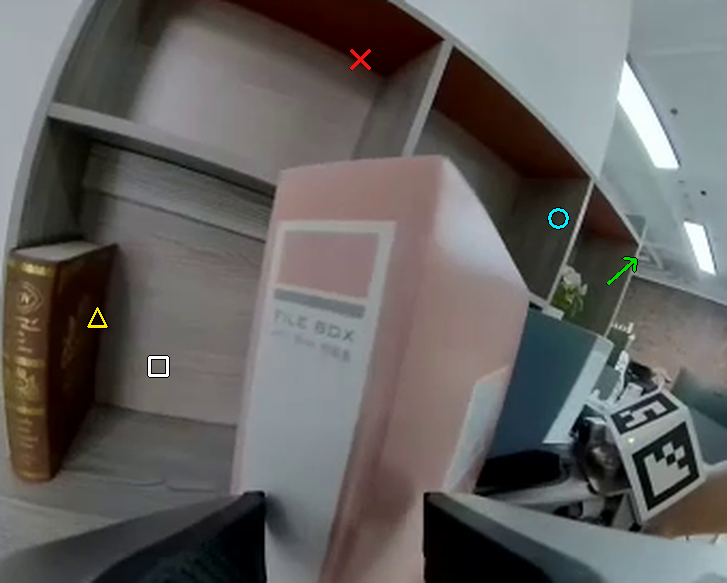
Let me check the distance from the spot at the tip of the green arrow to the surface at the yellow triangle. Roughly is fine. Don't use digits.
Ninety centimetres.

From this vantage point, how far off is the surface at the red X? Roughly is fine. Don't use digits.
Thirty-nine centimetres.

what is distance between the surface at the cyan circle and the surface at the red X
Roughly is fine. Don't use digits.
Thirty-seven centimetres.

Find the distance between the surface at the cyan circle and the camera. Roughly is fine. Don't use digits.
Forty-eight centimetres.

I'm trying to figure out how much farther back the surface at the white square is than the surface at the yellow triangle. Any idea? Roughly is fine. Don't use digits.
Seven centimetres.

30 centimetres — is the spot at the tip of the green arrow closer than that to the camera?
No.

